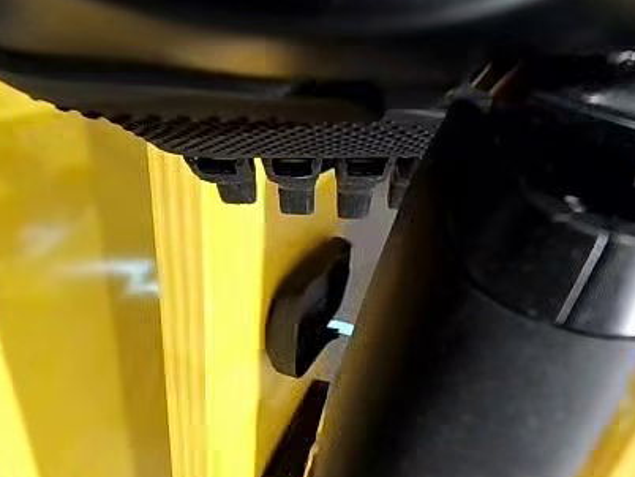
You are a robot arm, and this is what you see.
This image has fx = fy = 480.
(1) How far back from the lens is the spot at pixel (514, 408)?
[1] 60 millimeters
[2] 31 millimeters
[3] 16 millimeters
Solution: [1]
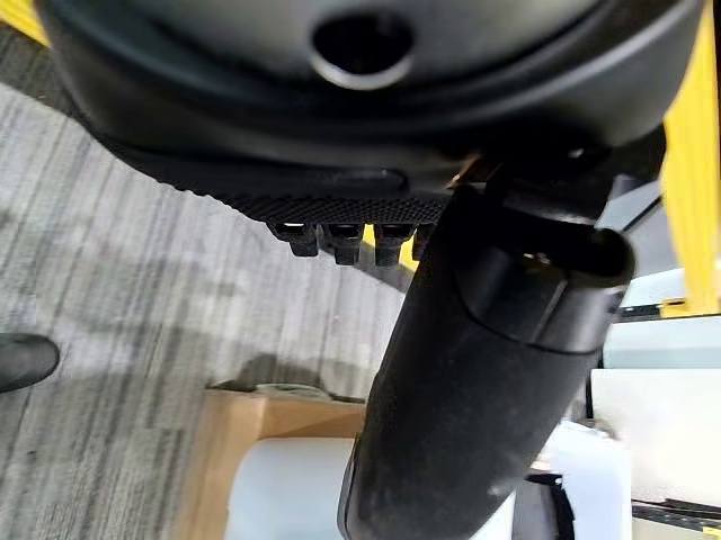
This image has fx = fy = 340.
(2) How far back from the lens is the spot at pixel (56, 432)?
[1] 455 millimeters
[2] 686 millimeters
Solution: [1]
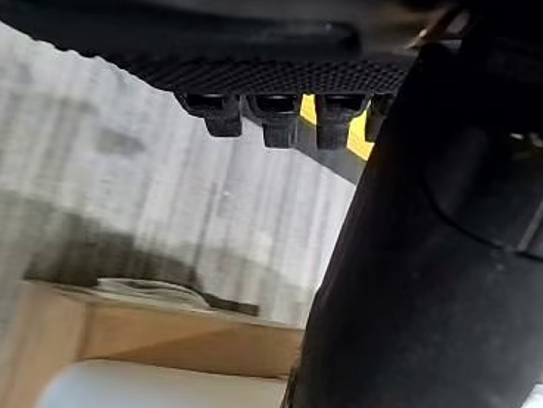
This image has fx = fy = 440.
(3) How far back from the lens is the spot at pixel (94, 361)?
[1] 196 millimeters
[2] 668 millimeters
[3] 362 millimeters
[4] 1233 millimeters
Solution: [3]
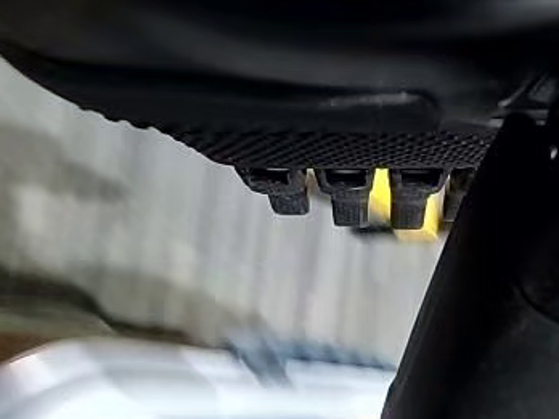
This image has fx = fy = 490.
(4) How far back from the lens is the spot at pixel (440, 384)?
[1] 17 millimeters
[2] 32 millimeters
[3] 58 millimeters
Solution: [3]
